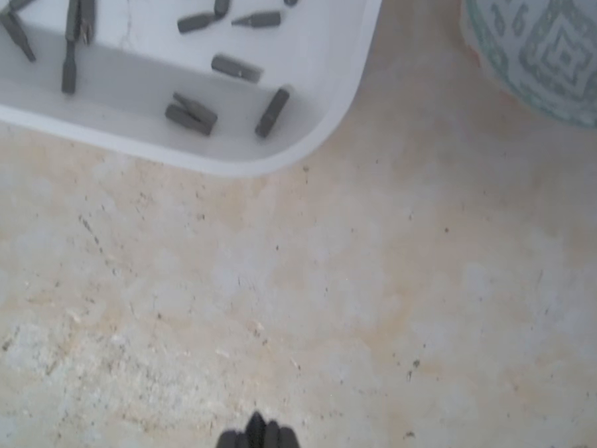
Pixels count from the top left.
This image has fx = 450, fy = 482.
From the camera, how far is point column 340, row 383, in centimetres? Tell me briefly.
Answer: 25.1 cm or so.
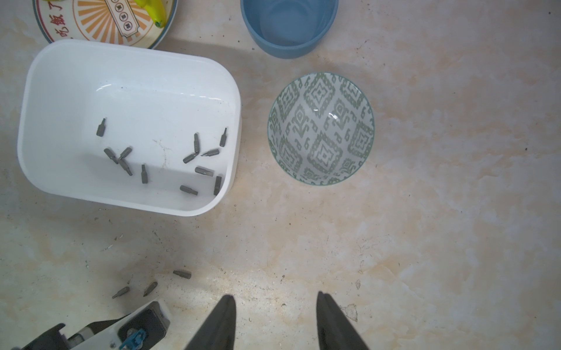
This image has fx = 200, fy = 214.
From the camera, how far is point column 473, row 335, in centimetres? Tell me briefly.
Answer: 26.2 cm or so.
